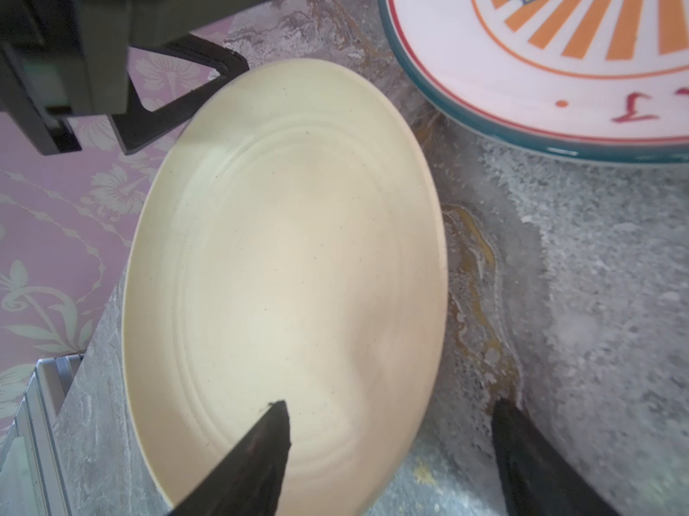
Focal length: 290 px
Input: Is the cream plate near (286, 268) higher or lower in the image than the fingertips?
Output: higher
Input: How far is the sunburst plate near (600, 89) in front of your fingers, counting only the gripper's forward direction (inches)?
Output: 1.7
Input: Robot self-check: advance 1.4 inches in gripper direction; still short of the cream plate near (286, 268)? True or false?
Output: true
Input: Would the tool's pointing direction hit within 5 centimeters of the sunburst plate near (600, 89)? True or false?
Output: false
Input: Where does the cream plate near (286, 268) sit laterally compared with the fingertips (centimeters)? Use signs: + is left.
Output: +5.3
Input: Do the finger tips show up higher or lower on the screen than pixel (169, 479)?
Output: higher
